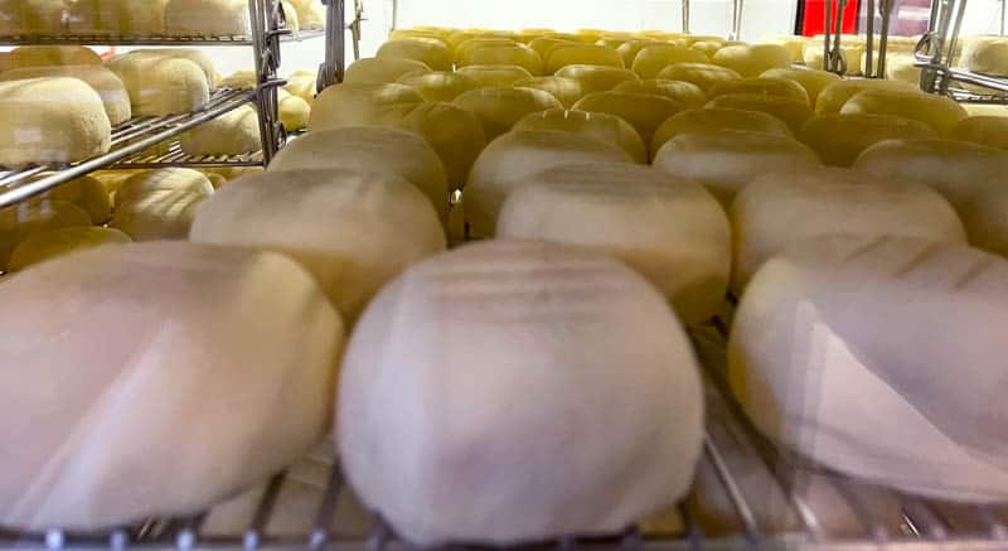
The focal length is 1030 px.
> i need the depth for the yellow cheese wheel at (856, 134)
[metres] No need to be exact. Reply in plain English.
The depth of the yellow cheese wheel at (856, 134) is 1.43 metres.
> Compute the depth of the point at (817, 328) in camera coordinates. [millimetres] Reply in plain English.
Looking through the camera, the point at (817, 328) is about 866 millimetres away.
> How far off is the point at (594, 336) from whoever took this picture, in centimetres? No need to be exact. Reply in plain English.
The point at (594, 336) lies at roughly 79 centimetres from the camera.
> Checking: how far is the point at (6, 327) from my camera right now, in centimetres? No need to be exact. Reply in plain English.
From the lens, the point at (6, 327) is about 81 centimetres away.
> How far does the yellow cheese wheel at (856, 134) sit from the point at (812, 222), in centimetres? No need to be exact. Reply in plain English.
The yellow cheese wheel at (856, 134) lies at a distance from the point at (812, 222) of about 46 centimetres.
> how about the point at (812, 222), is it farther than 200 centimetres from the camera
no
